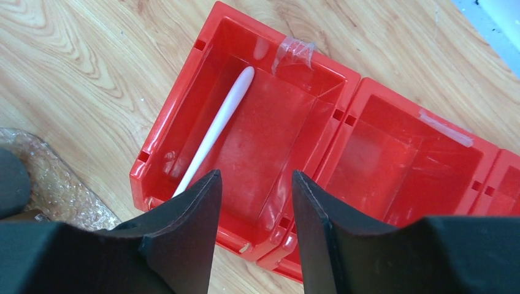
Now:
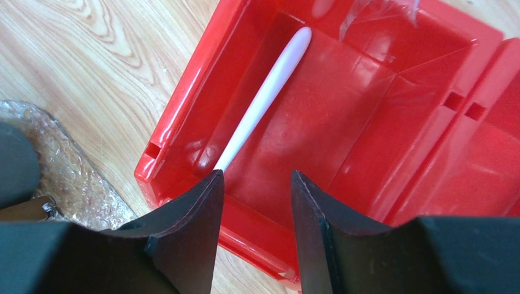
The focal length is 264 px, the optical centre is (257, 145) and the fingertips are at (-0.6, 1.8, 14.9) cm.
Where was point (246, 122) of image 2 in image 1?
[209, 136]
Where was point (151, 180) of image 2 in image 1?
[141, 181]
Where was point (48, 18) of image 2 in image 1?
[41, 60]
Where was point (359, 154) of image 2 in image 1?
[293, 157]
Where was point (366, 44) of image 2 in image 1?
[293, 78]
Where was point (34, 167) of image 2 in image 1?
[24, 183]
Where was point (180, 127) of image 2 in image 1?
[163, 139]
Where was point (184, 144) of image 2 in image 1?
[164, 153]
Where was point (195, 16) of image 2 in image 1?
[166, 58]
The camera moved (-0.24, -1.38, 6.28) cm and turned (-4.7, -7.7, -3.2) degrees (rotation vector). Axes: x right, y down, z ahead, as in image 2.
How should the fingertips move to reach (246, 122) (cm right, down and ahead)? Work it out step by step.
In image 1: (209, 136)
Lens distortion: small
Without the rotation = (209, 136) rotated by (4.7, 7.7, 3.2) degrees = (246, 113)
Disparity in y = 113 - 122 = -9 px, too small to triangulate
Depth by eye ≈ 17.2 cm
Right of the camera = (x - centre x) · depth / focal length = (246 - 257) · 17.2 / 264 = -0.7 cm
Down from the camera = (y - centre y) · depth / focal length = (122 - 145) · 17.2 / 264 = -1.5 cm
From the fingertips = (right, down, depth) - fingertips = (-0.7, -1.5, 17.2) - (-0.6, 1.8, 14.9) = (-0.1, -3.3, 2.3) cm
Between the fingers? no
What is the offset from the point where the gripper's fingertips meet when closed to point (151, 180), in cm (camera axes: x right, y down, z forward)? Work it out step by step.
In image 1: (141, 181)
Lens distortion: small
Without the rotation = (141, 181) rotated by (4.7, 7.7, 3.2) degrees = (181, 153)
Disparity in x = 181 - 151 = 30 px
Pixels from centre = 181 - 257 = -76 px
Depth = (focal length · move right - pixels from centre · move ahead) / disparity = (264 · (-0.24) - (-76) · 6.28) / 30 = (-63.36 - (-477.28)) / 30 = 413.92 / 30 = 13.8 cm
Right of the camera = (x - centre x) · depth / focal length = (151 - 257) · 13.8 / 264 = -5.5 cm
Down from the camera = (y - centre y) · depth / focal length = (180 - 145) · 13.8 / 264 = 1.8 cm
From the fingertips = (right, down, depth) - fingertips = (-5.5, 1.8, 13.8) - (-0.6, 1.8, 14.9) = (-4.9, 0.0, -1.1) cm
Between the fingers? maybe
